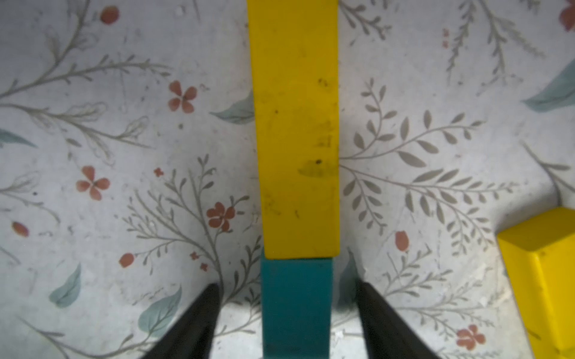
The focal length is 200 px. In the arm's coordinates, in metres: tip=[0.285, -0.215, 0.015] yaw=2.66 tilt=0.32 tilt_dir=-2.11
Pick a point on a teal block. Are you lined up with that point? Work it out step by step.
Teal block: pixel (296, 308)
Where the gripper would land: (287, 293)
Error right in the image ≈ 0.003 m
Error up in the image ≈ 0.005 m (as if seen from straight overhead; perspective puts the point's pixel below the landing spot)
Image right, in the arm's axes = (cos(yaw), sin(yaw)) = (cos(2.66), sin(2.66)) = (-0.886, 0.463)
Image up, in the arm's axes = (-sin(yaw), cos(yaw)) = (-0.463, -0.886)
Move = error right × image right + error up × image up = 0.003 × (-0.886, 0.463) + 0.005 × (-0.463, -0.886) = (-0.005, -0.003) m
Goal = tip + move = (0.285, -0.215) + (-0.005, -0.003) = (0.280, -0.218) m
Length of the move = √((-0.005)² + (-0.003)²) = 0.006 m
Lined up (within 0.02 m)? 0.006 < 0.02, so yes
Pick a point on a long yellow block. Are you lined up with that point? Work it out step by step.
Long yellow block: pixel (296, 124)
Where the gripper would land: (287, 293)
Error right in the image ≈ 0.002 m
Error up in the image ≈ 0.071 m
Image right, in the arm's axes = (cos(yaw), sin(yaw)) = (cos(2.66), sin(2.66)) = (-0.886, 0.463)
Image up, in the arm's axes = (-sin(yaw), cos(yaw)) = (-0.463, -0.886)
Move = error right × image right + error up × image up = 0.002 × (-0.886, 0.463) + 0.071 × (-0.463, -0.886) = (-0.035, -0.062) m
Goal = tip + move = (0.285, -0.215) + (-0.035, -0.062) = (0.250, -0.277) m
Length of the move = √((-0.035)² + (-0.062)²) = 0.071 m
Lined up (within 0.02 m)? 0.071 ≥ 0.02, so no
